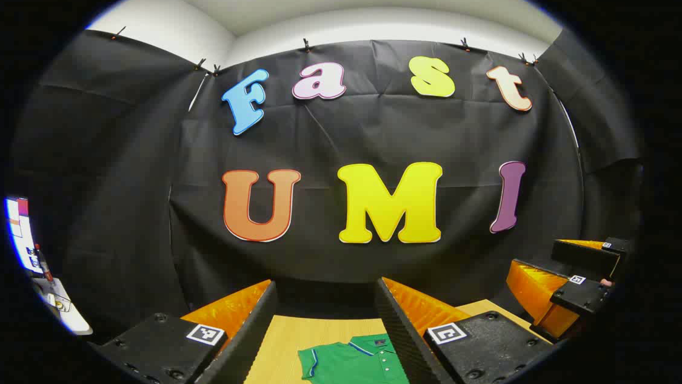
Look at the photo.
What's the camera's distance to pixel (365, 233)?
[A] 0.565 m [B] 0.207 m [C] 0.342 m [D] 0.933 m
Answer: [A] 0.565 m
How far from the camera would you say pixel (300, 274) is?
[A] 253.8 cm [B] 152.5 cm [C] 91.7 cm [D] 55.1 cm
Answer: [D] 55.1 cm
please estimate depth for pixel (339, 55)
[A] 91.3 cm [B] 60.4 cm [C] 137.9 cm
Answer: [B] 60.4 cm
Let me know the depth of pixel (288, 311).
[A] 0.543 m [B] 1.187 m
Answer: [A] 0.543 m
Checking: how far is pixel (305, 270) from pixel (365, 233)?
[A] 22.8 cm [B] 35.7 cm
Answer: [A] 22.8 cm
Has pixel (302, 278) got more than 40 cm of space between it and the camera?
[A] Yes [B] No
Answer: [A] Yes
